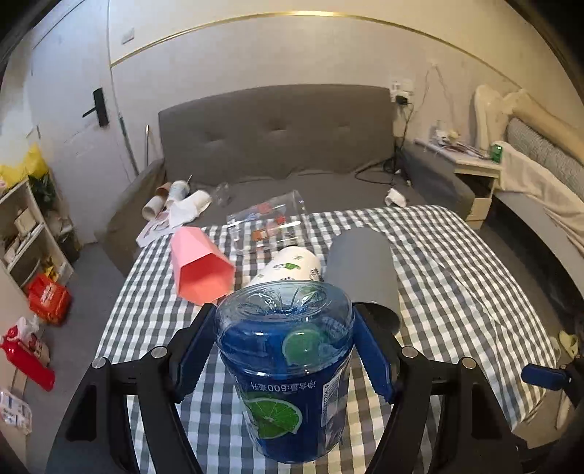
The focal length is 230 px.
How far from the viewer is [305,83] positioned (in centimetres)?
86.1

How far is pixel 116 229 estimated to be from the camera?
2.112ft

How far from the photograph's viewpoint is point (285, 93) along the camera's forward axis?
82.6cm

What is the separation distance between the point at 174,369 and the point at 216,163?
3.435 feet

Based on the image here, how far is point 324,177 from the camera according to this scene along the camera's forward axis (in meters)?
0.973

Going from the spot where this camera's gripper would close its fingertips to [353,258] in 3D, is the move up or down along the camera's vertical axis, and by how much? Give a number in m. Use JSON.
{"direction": "up", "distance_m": 0.027}

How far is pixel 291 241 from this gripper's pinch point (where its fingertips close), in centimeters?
17.9

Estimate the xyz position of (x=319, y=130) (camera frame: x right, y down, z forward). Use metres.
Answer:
(0.162, -0.542, 0.912)

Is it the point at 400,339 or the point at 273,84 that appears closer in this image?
the point at 400,339

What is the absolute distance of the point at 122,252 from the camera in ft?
2.202

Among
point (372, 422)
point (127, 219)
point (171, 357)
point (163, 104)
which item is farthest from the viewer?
point (163, 104)

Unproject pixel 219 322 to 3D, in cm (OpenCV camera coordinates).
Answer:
(-2.9, 3.2, 9.3)

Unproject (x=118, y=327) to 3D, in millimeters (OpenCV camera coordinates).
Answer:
(-206, 97, 211)

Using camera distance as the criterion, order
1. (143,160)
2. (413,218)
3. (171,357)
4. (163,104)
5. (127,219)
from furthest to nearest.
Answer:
(143,160) > (163,104) > (127,219) > (413,218) > (171,357)

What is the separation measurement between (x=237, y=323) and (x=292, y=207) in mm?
202

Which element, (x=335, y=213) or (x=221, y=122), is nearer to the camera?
(x=335, y=213)

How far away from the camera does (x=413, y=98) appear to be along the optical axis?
0.874 metres

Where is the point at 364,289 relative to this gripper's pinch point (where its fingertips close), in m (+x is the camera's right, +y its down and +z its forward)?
(0.059, -0.006, 0.023)

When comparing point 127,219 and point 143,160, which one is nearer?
point 127,219

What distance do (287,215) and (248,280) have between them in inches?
3.53

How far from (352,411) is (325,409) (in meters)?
0.092

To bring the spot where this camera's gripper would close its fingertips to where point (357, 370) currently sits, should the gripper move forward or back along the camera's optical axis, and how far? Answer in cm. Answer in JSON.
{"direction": "forward", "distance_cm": 3.7}

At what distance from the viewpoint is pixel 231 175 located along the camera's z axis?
999 mm

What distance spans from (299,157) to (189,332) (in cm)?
100.7

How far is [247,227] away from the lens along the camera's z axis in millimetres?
267

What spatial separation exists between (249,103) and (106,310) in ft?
4.046

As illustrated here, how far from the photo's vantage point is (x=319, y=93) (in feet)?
2.717
